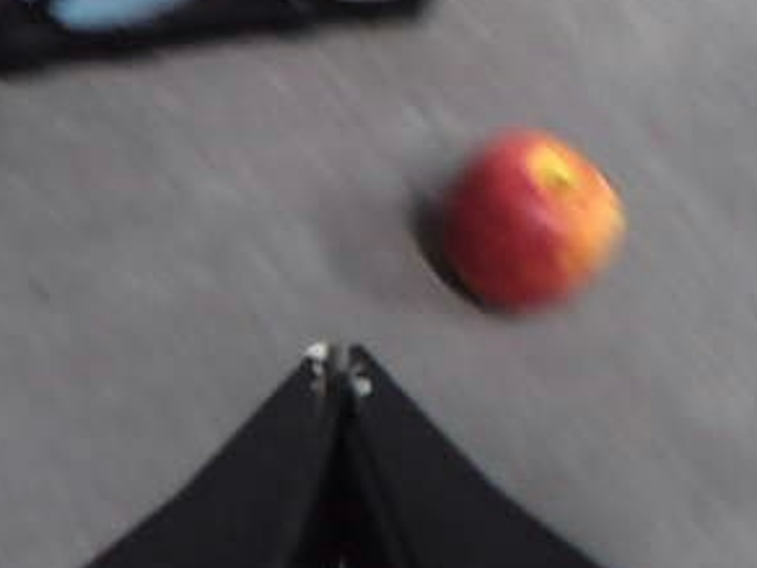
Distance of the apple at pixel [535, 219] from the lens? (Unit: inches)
About 19 in

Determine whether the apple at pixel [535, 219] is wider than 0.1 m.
No

